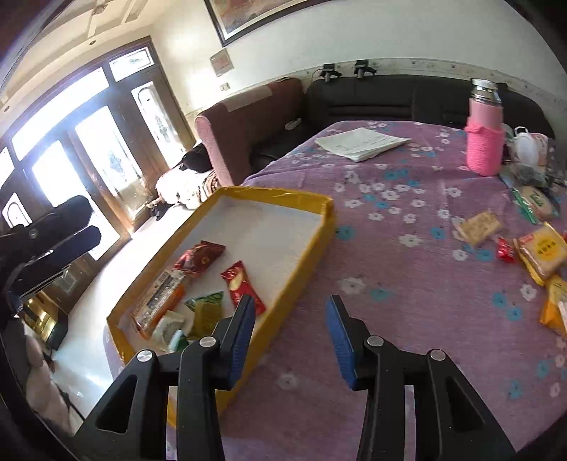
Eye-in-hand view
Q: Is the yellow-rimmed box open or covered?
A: The box is open at the top.
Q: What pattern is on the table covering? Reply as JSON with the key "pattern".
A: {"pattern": "floral"}
Q: Which is nearer to us in this shot, the tabletop near (408, 284) or the dark red packet near (200, 257)?
A: the tabletop
Q: Where along the depth axis is pixel (314, 104), counting from the camera? Report lengths in inches. A rough figure will do.
A: 54 in
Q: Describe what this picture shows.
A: A black gripper reaches over a table in a bright room, with a yellow-rimmed box holding several packets on the left and more packets and a pink flask on the right.
